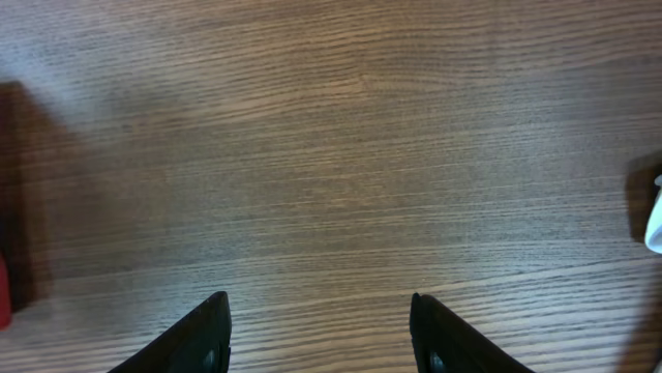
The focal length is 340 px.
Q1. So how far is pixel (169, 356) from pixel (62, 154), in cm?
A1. approx. 19.6 centimetres

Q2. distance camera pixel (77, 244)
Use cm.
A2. approx. 20.8 centimetres

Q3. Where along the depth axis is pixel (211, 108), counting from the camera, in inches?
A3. approx. 7.6 inches

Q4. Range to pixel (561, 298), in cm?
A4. approx. 21.2 centimetres

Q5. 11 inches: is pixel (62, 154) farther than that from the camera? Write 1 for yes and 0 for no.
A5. 0

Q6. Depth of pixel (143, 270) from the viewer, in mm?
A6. approx. 211 millimetres

